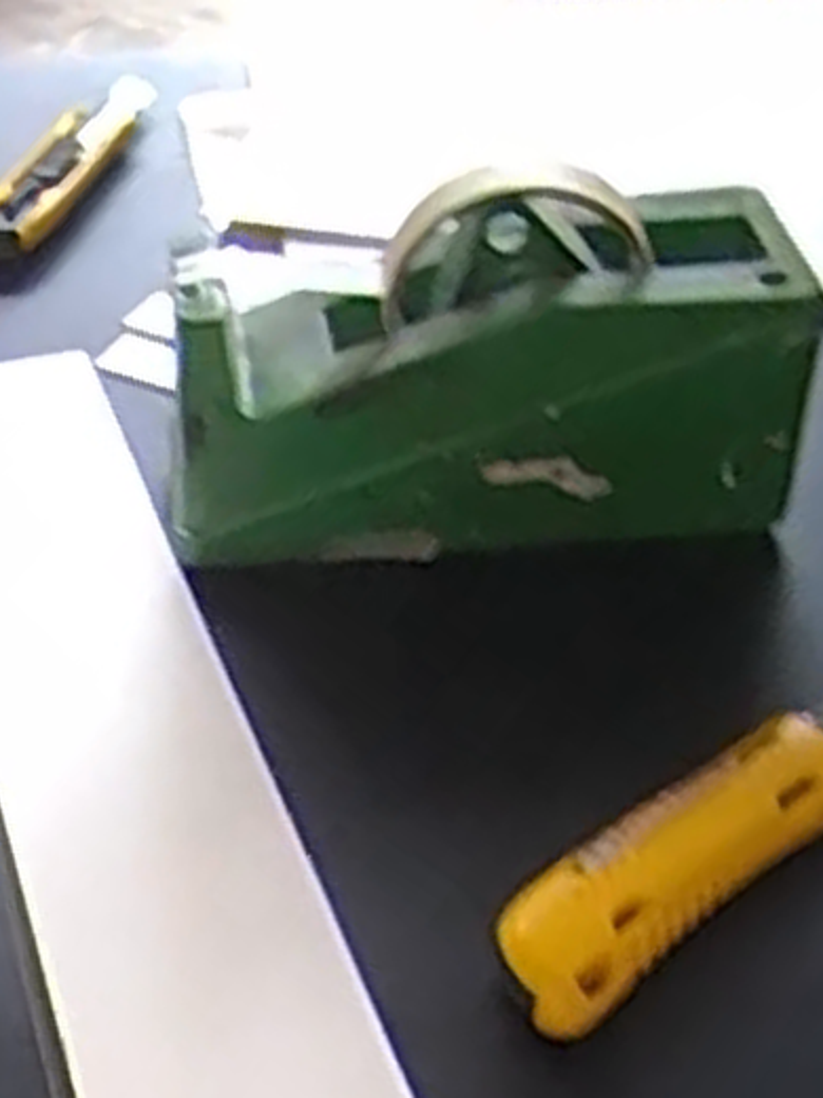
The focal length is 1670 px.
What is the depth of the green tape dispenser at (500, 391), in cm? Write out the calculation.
Opposite edges: (174, 343), (822, 315)
Real span ≈ 21.1 cm
Apparent span = √((822 − 174)² + (343 − 315)²) = 649 px
Distance from the camera = focal length × real span ÷ apparent span = 1670 × 21.1 ÷ 649 = 54.3 cm
